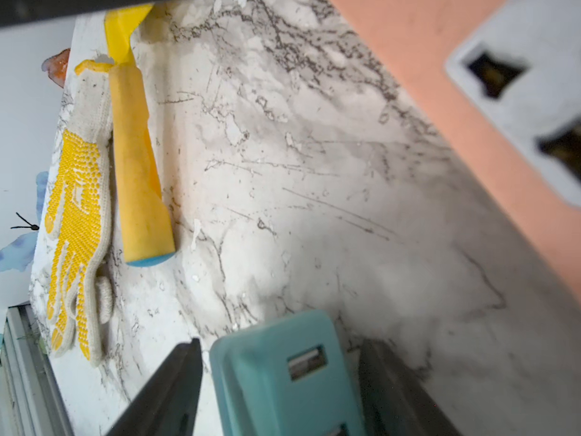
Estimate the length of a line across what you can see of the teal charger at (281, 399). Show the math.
True size ≈ 3.9 cm
Edge pixels: (220, 412), (352, 386)
Size in pixels = √((352 − 220)² + (412 − 386)²) = 135 px
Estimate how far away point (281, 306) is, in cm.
12.5
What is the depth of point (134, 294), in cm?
20.4
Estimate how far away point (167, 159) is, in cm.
18.7
